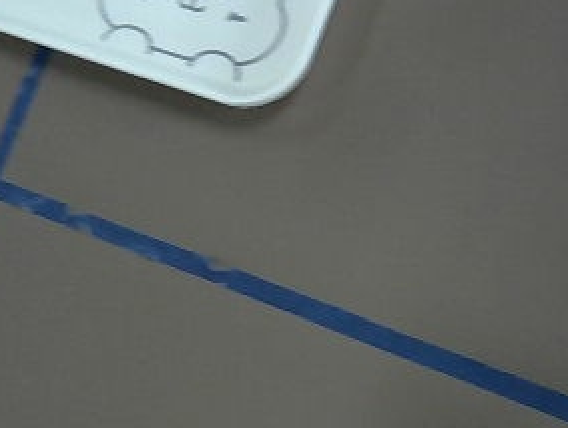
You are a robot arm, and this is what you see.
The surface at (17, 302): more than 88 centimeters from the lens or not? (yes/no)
No.
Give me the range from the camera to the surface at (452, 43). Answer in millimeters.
415 millimeters.
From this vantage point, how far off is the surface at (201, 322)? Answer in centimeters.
42.3 centimeters.
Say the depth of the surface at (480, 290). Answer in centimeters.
38.7 centimeters.
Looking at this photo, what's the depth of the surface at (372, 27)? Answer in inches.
16.9 inches.
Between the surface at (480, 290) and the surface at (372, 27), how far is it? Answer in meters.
0.134 meters.
